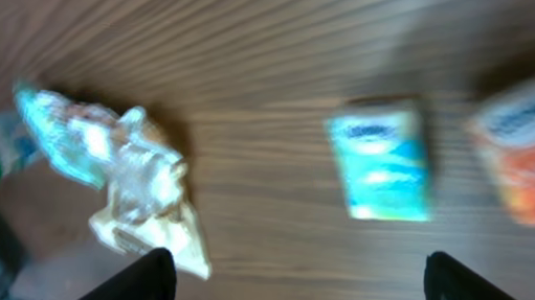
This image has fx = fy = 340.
| the bottle at (7, 150) approach depth from the fingertips | 0.252 m |
| the bottle at (7, 150) L/R of the jaws | left |
| L/R of the teal packet at (375, 128) w.r.t. gripper | right |
